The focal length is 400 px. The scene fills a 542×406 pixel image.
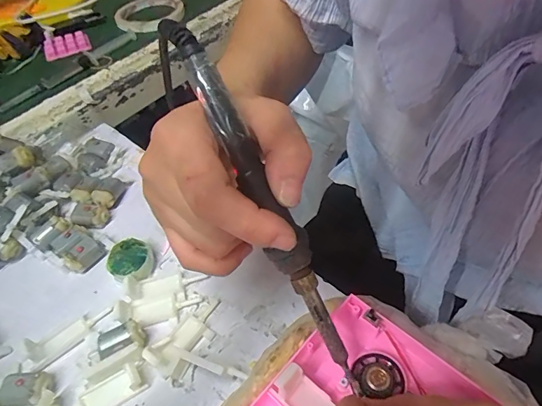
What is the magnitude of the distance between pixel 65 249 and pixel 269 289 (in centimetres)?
16.6

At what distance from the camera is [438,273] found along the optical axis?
0.854ft

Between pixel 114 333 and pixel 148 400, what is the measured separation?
49 mm

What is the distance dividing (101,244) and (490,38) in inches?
11.78

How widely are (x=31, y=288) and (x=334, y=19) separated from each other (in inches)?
12.73

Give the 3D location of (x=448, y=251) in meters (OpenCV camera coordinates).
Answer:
(0.111, 0.030, 0.247)

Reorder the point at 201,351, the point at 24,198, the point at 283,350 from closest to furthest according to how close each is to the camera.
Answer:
1. the point at 283,350
2. the point at 201,351
3. the point at 24,198

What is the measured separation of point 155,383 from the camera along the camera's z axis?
0.26 meters

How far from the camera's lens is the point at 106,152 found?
390 millimetres

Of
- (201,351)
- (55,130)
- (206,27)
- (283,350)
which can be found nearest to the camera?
(283,350)

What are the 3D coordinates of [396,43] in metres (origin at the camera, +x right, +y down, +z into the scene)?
(0.063, -0.080, 0.197)

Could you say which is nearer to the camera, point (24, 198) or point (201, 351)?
point (201, 351)

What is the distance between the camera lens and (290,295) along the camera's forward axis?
287 millimetres

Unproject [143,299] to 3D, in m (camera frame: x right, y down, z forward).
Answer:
(-0.094, 0.071, 0.295)

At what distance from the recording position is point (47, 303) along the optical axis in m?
0.31

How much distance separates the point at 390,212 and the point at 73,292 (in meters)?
0.26

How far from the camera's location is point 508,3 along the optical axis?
0.17m

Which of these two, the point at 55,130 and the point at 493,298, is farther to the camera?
the point at 55,130

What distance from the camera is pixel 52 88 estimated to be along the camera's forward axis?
0.49 metres

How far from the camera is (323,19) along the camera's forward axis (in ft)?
1.04

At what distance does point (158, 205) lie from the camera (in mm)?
212

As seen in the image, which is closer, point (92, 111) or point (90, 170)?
point (90, 170)

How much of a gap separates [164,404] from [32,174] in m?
0.23
